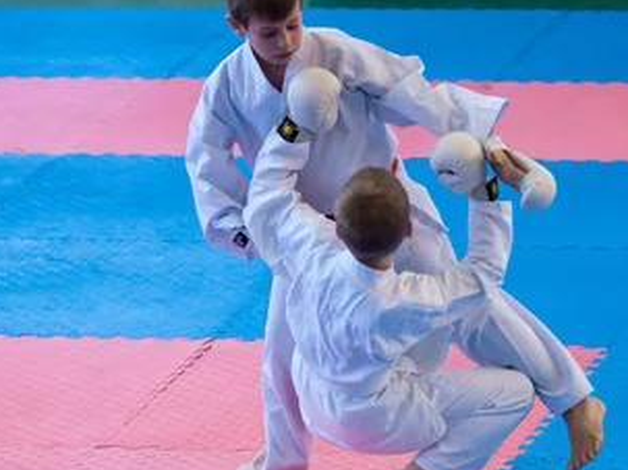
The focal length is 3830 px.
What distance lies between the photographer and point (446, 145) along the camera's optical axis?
963cm

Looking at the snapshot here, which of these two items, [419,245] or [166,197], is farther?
[166,197]

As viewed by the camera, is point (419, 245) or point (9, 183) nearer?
point (419, 245)

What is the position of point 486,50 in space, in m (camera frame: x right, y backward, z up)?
(0.90, -20.13, 0.97)

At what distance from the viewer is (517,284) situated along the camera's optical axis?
1405 cm

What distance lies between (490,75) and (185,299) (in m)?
5.43

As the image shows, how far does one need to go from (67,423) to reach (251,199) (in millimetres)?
2153

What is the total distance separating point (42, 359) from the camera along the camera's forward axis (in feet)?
43.2

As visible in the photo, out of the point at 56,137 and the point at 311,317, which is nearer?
the point at 311,317

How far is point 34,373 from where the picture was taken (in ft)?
42.4

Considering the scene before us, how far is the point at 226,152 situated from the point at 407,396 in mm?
922

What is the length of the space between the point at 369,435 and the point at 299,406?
1.84 feet

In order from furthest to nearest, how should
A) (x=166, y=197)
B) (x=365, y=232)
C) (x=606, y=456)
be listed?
(x=166, y=197), (x=606, y=456), (x=365, y=232)

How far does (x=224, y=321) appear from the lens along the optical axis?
1362cm

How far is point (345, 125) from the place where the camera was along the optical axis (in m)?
10.3

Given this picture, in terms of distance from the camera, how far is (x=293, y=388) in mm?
10599

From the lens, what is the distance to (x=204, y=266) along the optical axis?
48.6 feet

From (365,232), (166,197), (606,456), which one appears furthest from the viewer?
(166,197)

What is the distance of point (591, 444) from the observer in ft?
33.9

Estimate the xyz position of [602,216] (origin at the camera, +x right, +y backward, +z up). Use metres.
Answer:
(1.16, -15.42, 0.08)

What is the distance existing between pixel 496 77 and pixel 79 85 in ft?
7.09

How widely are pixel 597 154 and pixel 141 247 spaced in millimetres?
2613

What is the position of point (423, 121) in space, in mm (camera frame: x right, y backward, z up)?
(291, -10158, 302)
